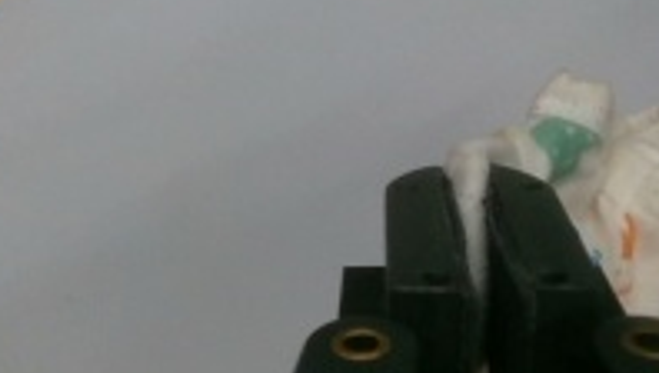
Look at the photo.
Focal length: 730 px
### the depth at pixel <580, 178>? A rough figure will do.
13 centimetres

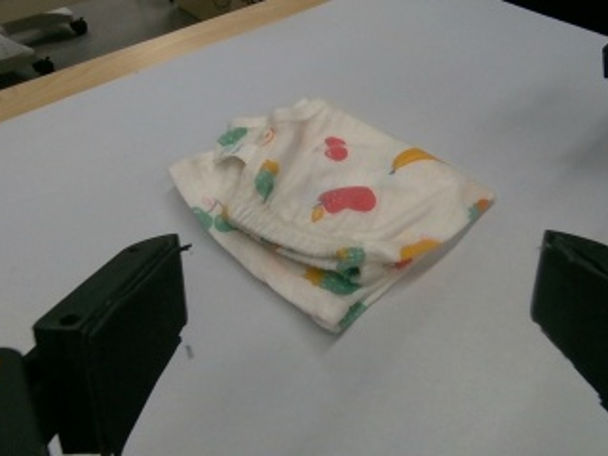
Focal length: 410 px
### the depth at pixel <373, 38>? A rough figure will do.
42 centimetres

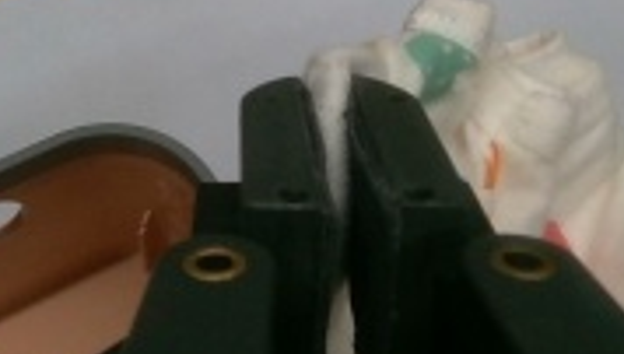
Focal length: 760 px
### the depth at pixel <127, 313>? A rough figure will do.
30 centimetres

